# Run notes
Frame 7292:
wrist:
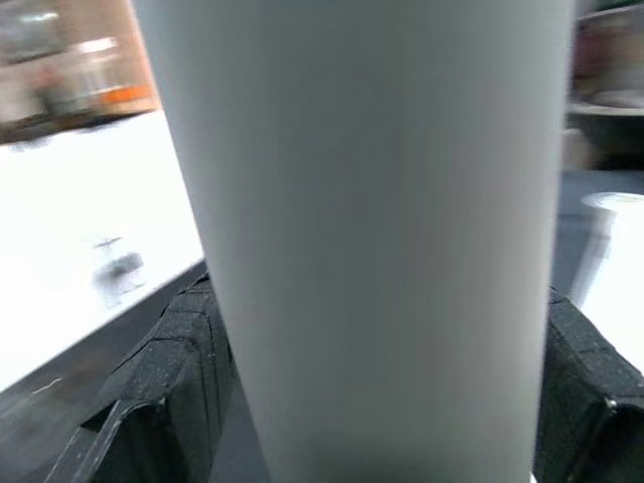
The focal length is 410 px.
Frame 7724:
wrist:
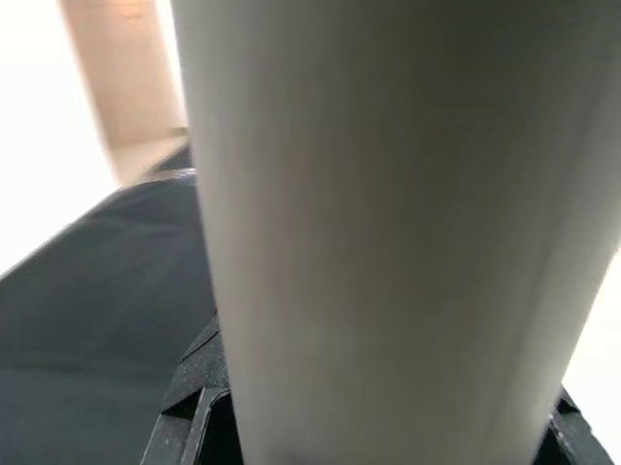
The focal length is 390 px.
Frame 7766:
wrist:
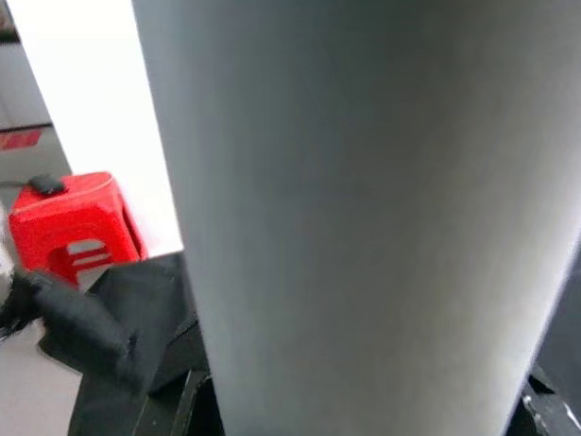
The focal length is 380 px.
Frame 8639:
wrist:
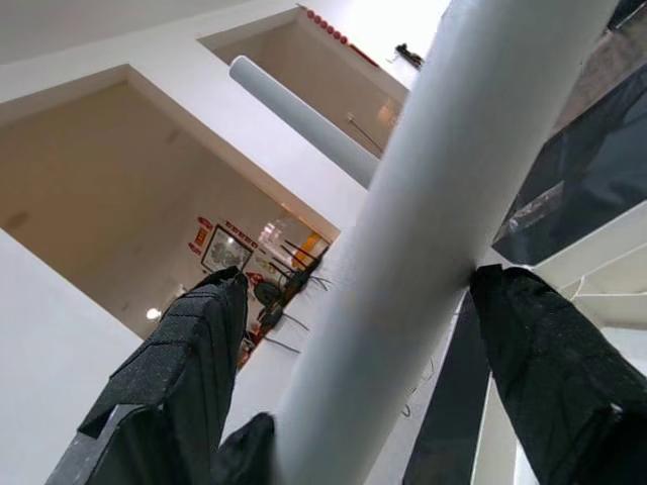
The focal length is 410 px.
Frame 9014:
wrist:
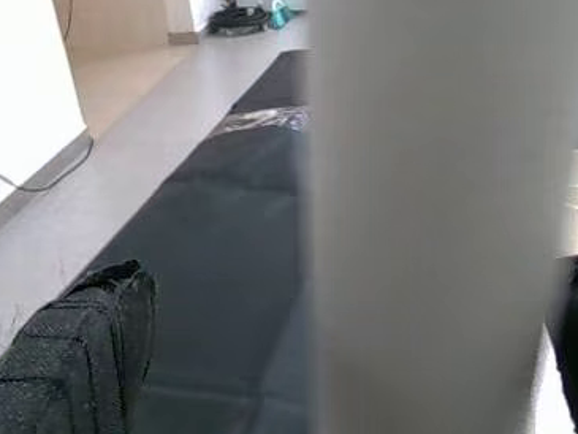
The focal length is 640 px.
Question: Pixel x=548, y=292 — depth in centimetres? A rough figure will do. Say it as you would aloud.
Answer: Nine centimetres.

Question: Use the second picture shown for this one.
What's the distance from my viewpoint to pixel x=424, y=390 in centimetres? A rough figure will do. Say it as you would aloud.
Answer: Five centimetres.

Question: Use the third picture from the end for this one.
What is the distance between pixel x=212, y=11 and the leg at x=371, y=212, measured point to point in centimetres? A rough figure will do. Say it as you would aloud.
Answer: Three centimetres.

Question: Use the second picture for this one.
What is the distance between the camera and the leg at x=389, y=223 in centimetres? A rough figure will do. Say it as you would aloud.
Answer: Four centimetres.

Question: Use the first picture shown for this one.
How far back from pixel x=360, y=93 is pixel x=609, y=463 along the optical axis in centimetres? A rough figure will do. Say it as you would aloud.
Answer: Two centimetres.

